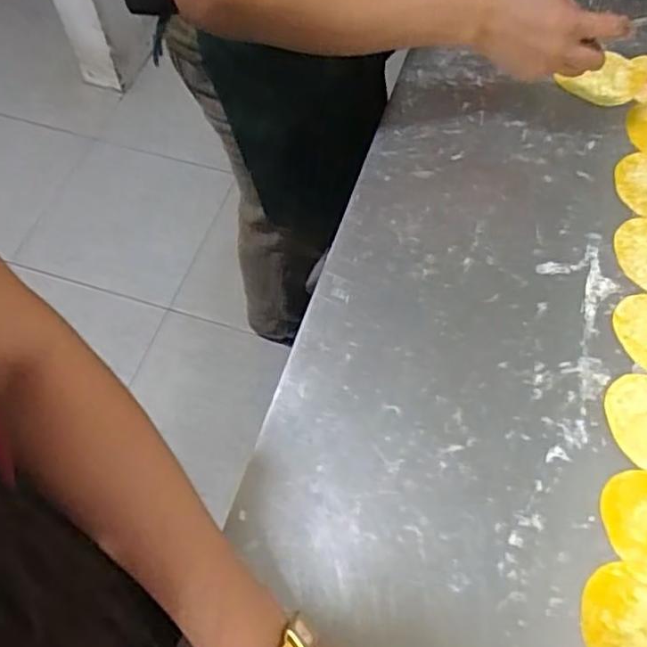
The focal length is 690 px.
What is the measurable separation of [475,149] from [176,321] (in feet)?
3.089

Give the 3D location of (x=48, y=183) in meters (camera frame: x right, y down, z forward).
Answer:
(-0.657, -0.340, 1.633)

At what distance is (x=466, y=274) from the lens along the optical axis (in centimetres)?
59.4

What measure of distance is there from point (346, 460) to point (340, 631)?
0.112 meters

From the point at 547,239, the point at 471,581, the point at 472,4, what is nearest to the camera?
the point at 471,581

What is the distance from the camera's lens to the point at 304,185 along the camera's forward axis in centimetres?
88.2

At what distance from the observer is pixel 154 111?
1.696 m

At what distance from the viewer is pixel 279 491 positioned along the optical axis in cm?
51.3

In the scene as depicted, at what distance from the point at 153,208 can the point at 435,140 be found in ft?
3.571

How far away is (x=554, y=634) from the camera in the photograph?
1.529 ft

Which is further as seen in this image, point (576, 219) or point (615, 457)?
point (576, 219)

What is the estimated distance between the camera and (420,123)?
2.202 ft

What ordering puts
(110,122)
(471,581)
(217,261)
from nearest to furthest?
(471,581)
(217,261)
(110,122)

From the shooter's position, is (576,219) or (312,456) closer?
(312,456)

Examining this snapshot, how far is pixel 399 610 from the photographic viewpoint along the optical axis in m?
0.477

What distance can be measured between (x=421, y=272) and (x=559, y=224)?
136mm

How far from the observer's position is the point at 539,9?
1.724ft

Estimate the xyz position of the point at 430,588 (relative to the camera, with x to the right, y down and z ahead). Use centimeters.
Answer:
(7.3, 17.7, 48.2)

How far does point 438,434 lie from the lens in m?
0.531

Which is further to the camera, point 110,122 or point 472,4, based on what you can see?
point 110,122

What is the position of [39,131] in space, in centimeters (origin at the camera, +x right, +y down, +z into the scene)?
(-70.2, -47.9, 167.6)

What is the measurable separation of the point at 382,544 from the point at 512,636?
100 mm

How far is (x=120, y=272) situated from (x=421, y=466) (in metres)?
1.165
